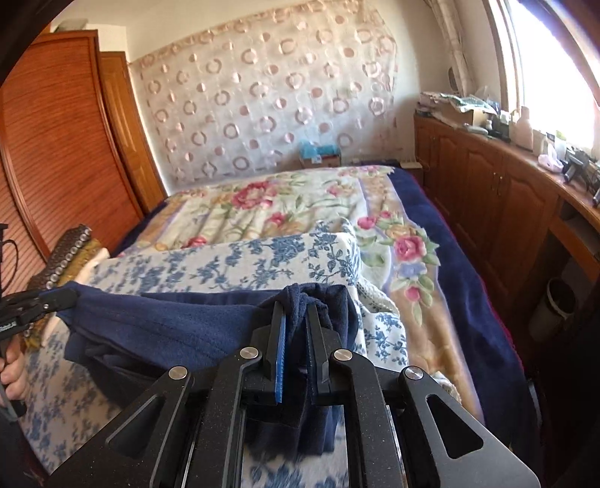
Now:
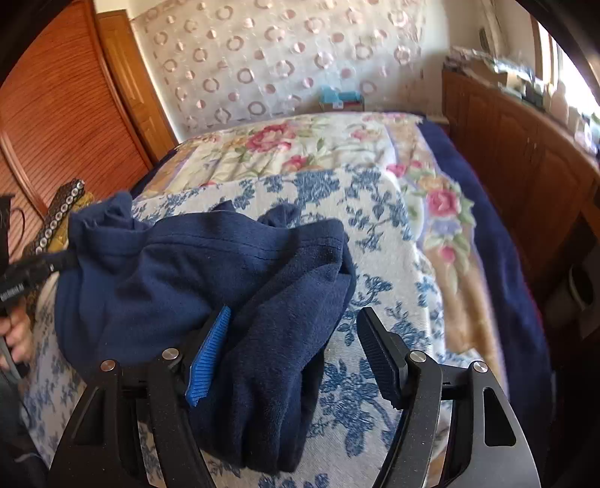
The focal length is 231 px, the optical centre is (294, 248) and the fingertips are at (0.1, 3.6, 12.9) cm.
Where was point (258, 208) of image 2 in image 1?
[244, 266]
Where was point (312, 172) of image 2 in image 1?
[285, 238]
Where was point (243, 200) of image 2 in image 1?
[232, 259]
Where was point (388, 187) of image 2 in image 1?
[341, 246]
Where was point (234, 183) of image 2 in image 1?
[224, 244]
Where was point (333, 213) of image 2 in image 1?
[299, 268]
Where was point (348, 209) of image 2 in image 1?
[310, 265]
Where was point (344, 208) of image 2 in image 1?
[307, 265]
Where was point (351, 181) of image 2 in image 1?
[313, 243]
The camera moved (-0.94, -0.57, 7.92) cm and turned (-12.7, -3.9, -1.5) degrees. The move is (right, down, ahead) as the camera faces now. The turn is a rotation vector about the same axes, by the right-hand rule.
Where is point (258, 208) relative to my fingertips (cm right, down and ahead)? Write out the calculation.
Same point in image 1: (244, 266)
Lens distortion: small
Without the rotation = (244, 266) rotated by (12.7, 3.9, 1.5) degrees = (260, 213)
Parallax in y = 213 - 208 = 5 px, too small to triangulate
Depth ≈ 22.5 cm
Right of the camera = (x - centre x) × depth / focal length = (258 - 294) × 22.5 / 231 = -3.5 cm
Down from the camera = (y - centre y) × depth / focal length = (208 - 248) × 22.5 / 231 = -3.9 cm
From the fingertips = (right, down, depth) - fingertips = (-3.5, -3.9, 22.5) - (0.1, 3.6, 12.9) = (-3.6, -7.5, 9.6) cm
Between the fingers? no
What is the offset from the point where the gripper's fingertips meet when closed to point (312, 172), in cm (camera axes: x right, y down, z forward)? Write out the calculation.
Same point in image 1: (285, 238)
Lens distortion: too large to triangulate
Depth ≈ 24.1 cm
Right of the camera ≈ 2.0 cm
Down from the camera ≈ -8.2 cm
From the fingertips = (right, down, depth) - fingertips = (2.0, -8.2, 24.1) - (0.1, 3.6, 12.9) = (1.9, -11.8, 11.2) cm
Between the fingers? no
